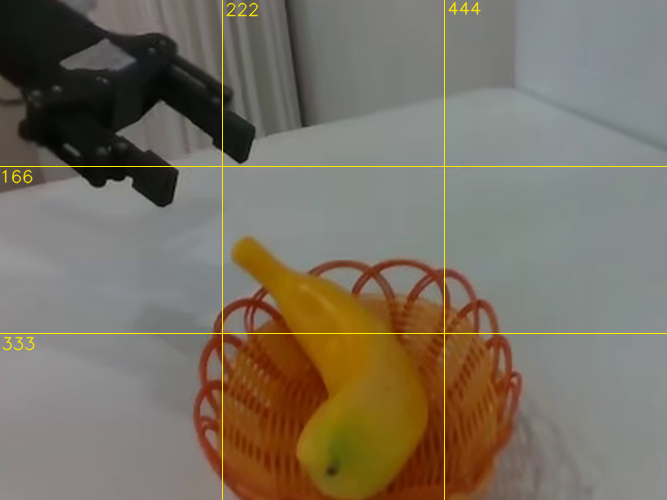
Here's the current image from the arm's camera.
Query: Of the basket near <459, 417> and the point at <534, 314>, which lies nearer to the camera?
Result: The basket near <459, 417>
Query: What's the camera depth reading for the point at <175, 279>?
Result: 59.0 cm
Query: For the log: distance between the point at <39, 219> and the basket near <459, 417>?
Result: 40.2 cm
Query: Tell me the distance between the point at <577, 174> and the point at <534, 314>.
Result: 19.6 cm
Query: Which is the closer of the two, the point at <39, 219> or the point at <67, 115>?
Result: The point at <67, 115>
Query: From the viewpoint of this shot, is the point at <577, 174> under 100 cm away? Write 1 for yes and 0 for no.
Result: 1
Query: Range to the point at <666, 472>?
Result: 38.8 cm
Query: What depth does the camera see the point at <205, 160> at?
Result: 78.1 cm
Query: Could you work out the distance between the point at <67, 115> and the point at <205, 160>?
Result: 34.8 cm
